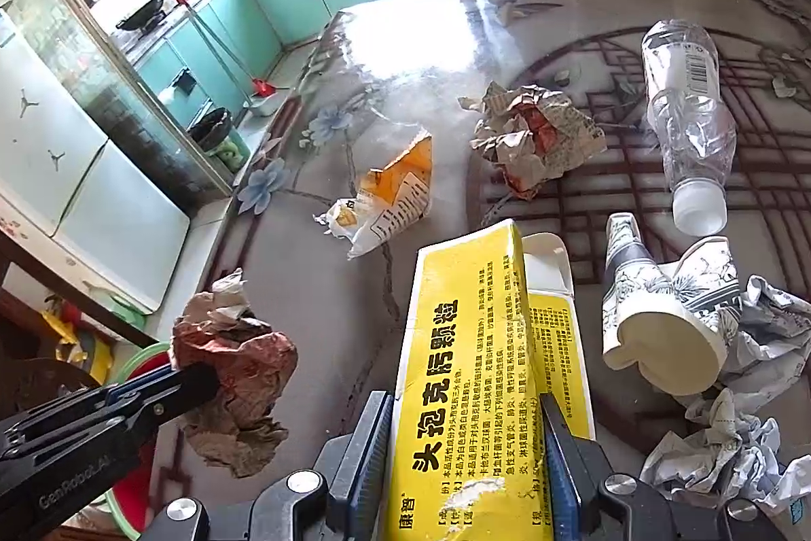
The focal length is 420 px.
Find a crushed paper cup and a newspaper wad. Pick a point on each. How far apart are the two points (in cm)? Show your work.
Crushed paper cup: pixel (393, 196), depth: about 25.5 cm
Newspaper wad: pixel (532, 132), depth: about 22.8 cm
Gap in the image plane: about 9.0 cm
Depth gap = 25.5 - 22.8 = 2.7 cm
Total distance = sqrt(gap in the image plane^2 + depth gap^2) = sqrt(9.0^2 + 2.7^2) = 9.4 cm
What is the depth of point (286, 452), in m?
0.222
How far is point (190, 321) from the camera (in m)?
0.165
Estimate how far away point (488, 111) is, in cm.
25.1
